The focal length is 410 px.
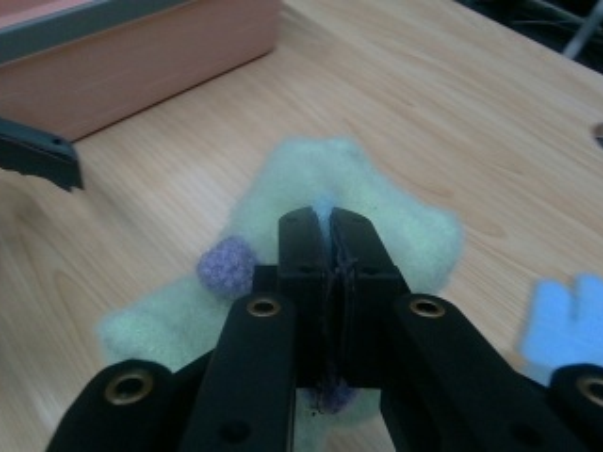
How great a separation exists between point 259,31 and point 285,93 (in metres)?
0.06

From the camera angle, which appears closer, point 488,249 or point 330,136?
point 488,249

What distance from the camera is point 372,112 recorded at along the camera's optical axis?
0.33 m

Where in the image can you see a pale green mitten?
[372, 202]

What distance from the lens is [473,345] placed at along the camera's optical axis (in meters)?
0.06

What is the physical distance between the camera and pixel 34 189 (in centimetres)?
24.4

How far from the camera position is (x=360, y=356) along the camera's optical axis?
7.8 centimetres

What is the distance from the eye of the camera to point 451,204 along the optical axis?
0.28 m

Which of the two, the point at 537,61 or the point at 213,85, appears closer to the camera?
the point at 213,85

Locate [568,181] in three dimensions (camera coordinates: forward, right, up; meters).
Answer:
(0.308, 0.194, 0.032)

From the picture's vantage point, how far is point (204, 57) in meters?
0.30

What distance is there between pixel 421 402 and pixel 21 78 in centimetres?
25.1

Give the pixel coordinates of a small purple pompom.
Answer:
(225, 264)

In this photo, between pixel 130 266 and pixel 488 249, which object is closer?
pixel 130 266

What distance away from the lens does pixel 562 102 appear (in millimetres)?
366

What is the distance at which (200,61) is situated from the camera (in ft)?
0.99

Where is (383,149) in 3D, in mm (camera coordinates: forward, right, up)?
(303, 59, 56)

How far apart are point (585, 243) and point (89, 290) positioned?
306 millimetres

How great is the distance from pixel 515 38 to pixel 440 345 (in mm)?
457
